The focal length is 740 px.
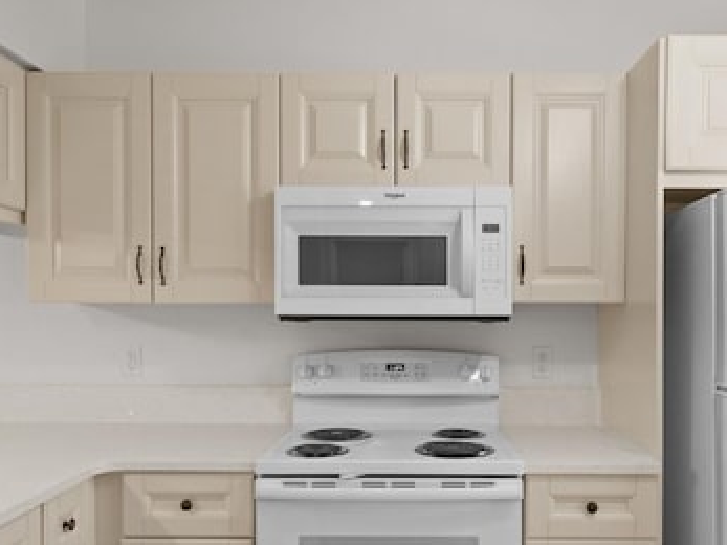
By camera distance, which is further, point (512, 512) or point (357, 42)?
point (357, 42)

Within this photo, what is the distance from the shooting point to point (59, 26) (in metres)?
2.67

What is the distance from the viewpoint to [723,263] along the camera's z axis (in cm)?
188

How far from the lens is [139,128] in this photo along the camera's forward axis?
249cm

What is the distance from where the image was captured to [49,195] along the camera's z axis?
2.51m

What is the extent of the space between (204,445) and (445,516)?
0.79m

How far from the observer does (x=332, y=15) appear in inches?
110

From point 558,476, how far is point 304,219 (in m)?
1.08

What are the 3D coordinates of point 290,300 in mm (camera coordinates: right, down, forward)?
(-224, 92, 2316)

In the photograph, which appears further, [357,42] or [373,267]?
[357,42]

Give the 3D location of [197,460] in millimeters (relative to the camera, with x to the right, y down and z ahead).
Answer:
(-471, 541, 2117)

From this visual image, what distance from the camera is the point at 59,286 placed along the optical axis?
2498 millimetres

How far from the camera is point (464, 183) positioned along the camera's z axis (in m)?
2.39

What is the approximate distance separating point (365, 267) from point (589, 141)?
83 centimetres

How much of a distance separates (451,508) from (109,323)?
4.93 ft

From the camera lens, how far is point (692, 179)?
2.09 meters

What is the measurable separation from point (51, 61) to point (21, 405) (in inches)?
48.2

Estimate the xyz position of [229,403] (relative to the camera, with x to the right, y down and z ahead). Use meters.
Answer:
(-0.49, 0.48, 2.71)

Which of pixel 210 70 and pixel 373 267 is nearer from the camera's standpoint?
pixel 373 267

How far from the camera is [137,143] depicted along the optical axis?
2.49 metres

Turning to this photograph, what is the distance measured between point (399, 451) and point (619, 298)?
2.82 ft
